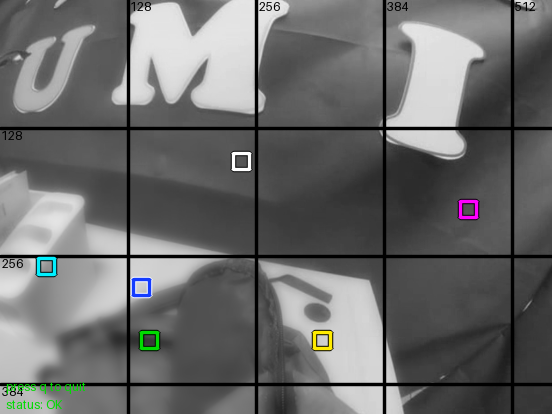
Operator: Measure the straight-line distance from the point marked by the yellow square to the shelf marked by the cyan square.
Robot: 50.0cm
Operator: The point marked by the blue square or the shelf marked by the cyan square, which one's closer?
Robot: the shelf marked by the cyan square
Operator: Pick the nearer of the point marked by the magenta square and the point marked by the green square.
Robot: the point marked by the green square
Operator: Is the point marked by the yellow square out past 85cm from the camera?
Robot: no
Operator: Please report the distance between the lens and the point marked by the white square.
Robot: 59.2cm
